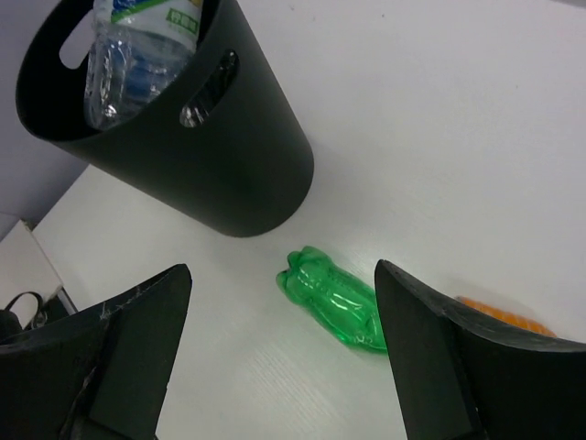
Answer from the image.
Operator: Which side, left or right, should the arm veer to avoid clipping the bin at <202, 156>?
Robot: Right.
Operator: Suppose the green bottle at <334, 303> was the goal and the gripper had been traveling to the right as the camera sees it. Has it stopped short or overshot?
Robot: Stopped short.
